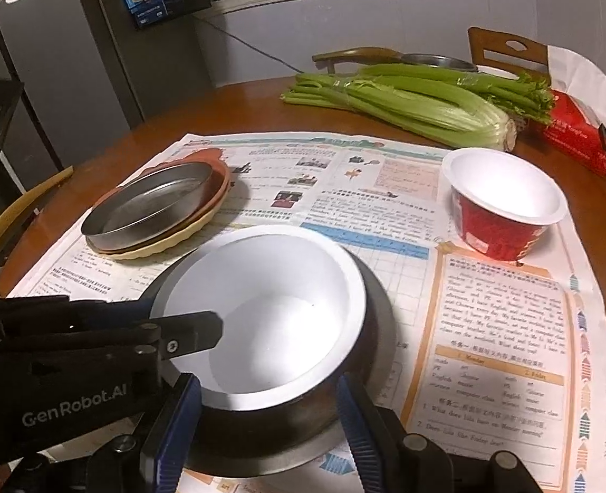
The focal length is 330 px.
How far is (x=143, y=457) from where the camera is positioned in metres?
0.059

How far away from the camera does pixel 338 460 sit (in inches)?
5.32

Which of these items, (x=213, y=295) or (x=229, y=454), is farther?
(x=213, y=295)

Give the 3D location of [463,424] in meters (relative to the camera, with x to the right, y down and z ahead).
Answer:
(0.090, 0.090, 0.139)

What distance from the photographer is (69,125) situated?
916 millimetres

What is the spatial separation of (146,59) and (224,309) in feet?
3.821

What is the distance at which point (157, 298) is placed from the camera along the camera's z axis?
160 millimetres

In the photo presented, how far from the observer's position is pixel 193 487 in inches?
5.02

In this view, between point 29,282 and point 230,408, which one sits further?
point 29,282

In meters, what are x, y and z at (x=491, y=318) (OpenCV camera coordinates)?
(0.126, 0.042, 0.184)

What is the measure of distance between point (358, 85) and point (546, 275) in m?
0.357

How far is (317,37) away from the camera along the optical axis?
1217mm

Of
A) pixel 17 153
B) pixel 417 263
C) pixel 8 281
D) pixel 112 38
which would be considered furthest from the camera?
pixel 17 153

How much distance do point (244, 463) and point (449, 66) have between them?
29.02 inches

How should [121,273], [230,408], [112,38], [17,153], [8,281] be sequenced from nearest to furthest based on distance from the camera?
[230,408] < [121,273] < [8,281] < [112,38] < [17,153]

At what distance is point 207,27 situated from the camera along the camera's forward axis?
1.212 metres

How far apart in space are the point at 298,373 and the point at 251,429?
0.160 feet

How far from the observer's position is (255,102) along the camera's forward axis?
0.602 m

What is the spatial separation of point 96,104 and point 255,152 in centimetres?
84.8

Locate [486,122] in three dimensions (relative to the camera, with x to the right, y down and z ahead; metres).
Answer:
(0.216, -0.152, 0.317)

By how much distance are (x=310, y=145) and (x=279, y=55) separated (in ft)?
3.914

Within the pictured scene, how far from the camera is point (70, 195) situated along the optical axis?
0.442 metres
